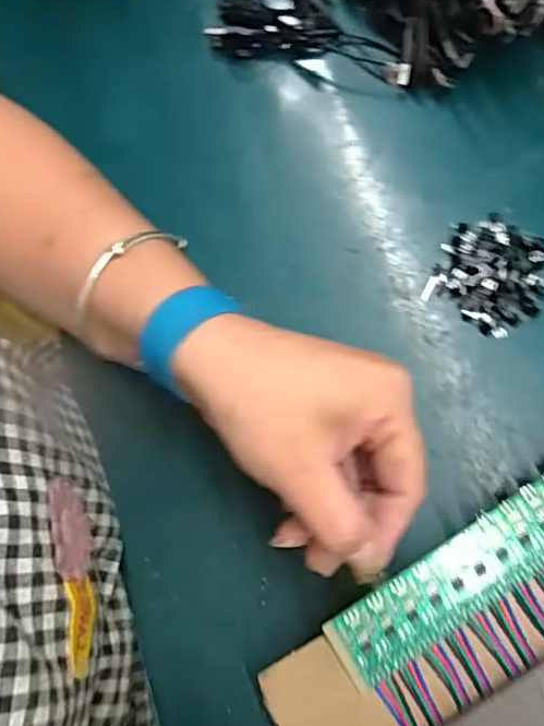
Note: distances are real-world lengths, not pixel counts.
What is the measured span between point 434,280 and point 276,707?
230 millimetres

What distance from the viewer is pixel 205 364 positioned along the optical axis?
0.252 meters

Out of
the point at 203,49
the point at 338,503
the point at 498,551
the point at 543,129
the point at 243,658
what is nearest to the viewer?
the point at 338,503

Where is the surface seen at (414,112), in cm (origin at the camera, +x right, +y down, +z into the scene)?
(9.4, -16.4, 39.4)

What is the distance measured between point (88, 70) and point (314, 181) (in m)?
0.179

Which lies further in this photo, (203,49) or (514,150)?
(203,49)

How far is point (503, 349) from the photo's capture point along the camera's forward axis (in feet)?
1.121

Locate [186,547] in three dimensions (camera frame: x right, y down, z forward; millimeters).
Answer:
(-42, 95, 342)

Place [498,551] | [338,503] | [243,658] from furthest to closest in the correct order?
1. [243,658]
2. [498,551]
3. [338,503]

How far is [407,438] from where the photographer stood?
0.246 metres

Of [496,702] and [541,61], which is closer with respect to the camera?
[496,702]

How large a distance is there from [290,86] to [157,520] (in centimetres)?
28.5

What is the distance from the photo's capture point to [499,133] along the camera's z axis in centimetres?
37.8

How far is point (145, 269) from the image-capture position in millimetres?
287

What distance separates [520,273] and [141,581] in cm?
26.6

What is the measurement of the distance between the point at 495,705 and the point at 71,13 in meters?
0.493

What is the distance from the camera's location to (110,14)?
450 millimetres

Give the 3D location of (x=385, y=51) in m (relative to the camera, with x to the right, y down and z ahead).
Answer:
(0.076, -0.208, 0.403)

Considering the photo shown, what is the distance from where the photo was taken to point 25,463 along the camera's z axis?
0.842 ft

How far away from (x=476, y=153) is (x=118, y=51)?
0.832 feet

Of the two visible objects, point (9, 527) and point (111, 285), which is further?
point (111, 285)

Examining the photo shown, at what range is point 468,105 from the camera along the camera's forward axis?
1.263ft

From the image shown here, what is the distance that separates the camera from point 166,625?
0.337 m
